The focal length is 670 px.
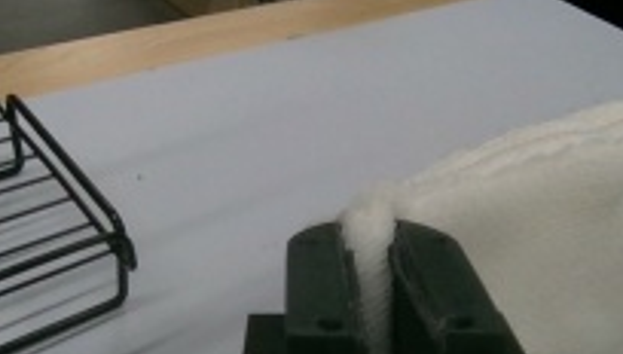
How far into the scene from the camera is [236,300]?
0.280 m

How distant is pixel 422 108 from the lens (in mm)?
438

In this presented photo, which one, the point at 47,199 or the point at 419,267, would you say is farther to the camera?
the point at 47,199

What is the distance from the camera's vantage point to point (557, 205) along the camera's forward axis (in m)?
0.109

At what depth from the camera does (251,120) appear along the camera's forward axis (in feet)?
1.306

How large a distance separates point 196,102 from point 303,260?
327 mm

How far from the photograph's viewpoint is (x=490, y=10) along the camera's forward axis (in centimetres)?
59.1

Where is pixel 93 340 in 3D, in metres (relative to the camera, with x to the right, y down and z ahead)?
(-0.086, 0.064, 0.253)

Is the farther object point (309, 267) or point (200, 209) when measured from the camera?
point (200, 209)

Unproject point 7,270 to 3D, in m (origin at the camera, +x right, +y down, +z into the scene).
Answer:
(-0.127, 0.039, 0.272)

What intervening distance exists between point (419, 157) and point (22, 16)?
1.699 m

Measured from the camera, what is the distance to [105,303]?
0.266 metres

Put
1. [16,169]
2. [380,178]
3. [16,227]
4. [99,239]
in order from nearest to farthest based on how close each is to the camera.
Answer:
[99,239], [16,227], [16,169], [380,178]

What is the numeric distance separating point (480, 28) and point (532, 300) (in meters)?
0.477

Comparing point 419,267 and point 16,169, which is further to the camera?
point 16,169

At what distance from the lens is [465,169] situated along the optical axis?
11.0 cm

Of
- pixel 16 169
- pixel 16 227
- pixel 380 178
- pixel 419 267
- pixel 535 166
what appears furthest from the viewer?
pixel 380 178

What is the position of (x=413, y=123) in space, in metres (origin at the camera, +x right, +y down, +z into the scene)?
(0.063, -0.032, 0.420)

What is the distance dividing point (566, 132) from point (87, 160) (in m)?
0.279

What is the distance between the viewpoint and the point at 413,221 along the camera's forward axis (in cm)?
10.0

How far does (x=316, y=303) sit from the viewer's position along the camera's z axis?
80mm

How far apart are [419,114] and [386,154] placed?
0.056 m

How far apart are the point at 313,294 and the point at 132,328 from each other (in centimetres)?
19.8
